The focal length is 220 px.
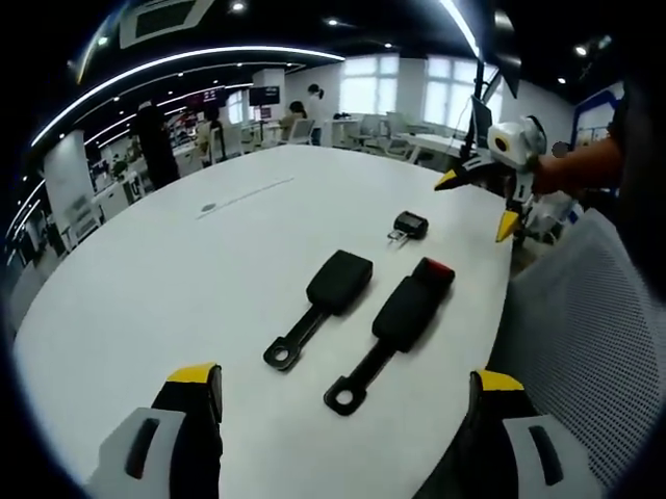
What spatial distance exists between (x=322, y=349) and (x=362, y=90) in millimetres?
5179

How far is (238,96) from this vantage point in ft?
11.939

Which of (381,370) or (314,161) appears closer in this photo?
(381,370)

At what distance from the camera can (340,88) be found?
3.830 meters

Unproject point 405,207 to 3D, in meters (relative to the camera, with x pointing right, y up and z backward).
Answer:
(0.127, 0.118, -0.432)

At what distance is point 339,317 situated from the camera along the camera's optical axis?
23.1cm

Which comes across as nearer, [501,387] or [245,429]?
[501,387]

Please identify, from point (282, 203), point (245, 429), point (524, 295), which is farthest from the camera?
point (282, 203)

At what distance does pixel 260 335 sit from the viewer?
210 millimetres

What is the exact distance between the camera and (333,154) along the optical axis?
769 millimetres

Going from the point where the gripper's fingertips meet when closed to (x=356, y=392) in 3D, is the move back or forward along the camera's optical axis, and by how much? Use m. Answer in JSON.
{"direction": "forward", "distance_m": 0.050}

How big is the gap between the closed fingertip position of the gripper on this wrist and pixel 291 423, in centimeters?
9.1

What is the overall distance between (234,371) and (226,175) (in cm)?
65.1

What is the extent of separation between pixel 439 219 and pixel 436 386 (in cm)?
32.4

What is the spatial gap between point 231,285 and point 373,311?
179 millimetres

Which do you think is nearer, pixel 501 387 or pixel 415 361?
pixel 501 387

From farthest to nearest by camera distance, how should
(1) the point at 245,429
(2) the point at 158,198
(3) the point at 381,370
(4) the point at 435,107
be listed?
1. (4) the point at 435,107
2. (2) the point at 158,198
3. (3) the point at 381,370
4. (1) the point at 245,429

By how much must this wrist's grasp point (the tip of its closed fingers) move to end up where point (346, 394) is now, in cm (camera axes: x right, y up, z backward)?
(-0.1, -5.1, -5.0)

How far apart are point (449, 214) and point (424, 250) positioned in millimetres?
163

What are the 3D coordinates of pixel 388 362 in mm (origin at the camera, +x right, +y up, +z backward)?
(43, -92, -193)

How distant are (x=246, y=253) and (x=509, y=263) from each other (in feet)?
1.426

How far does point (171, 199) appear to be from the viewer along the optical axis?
495mm

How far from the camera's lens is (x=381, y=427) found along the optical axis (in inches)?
5.71

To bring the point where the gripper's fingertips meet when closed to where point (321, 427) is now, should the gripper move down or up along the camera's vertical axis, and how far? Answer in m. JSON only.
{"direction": "down", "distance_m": 0.074}

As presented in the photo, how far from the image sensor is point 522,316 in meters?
0.221

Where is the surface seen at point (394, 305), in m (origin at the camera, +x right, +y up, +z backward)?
(0.051, -0.039, -0.212)

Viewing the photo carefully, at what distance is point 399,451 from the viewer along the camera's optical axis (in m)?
0.127
